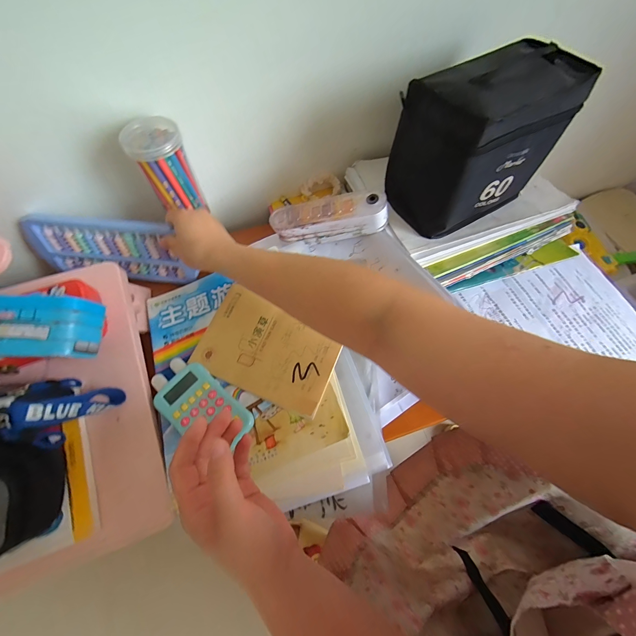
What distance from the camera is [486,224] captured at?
1.434 feet

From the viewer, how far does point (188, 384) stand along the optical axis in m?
0.358

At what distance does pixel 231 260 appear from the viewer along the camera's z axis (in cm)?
31.7

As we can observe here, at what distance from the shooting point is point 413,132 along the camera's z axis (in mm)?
353

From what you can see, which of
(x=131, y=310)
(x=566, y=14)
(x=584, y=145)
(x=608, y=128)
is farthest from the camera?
(x=584, y=145)

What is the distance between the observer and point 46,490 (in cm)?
29.4

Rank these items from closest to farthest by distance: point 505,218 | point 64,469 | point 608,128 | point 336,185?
1. point 64,469
2. point 505,218
3. point 336,185
4. point 608,128

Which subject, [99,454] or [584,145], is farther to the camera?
[584,145]

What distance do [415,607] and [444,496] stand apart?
0.172 metres

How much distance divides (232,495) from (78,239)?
1.445ft

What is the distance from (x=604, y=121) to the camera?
0.964 metres

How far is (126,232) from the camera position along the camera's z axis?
414 millimetres

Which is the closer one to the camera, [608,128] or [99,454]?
[99,454]

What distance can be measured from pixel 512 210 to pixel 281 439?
46.8 centimetres

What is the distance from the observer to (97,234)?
0.422m

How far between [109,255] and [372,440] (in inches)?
18.18

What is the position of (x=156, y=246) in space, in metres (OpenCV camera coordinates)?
(-0.235, -0.103, 0.423)

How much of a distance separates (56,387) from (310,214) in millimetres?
357

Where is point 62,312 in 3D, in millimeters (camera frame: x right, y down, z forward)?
(-252, -6, 286)

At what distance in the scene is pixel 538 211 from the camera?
44.2 centimetres

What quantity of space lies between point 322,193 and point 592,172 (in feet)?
4.065

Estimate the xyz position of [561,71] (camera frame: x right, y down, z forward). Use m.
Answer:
(0.268, -0.272, 0.321)

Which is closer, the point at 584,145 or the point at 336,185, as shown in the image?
the point at 336,185
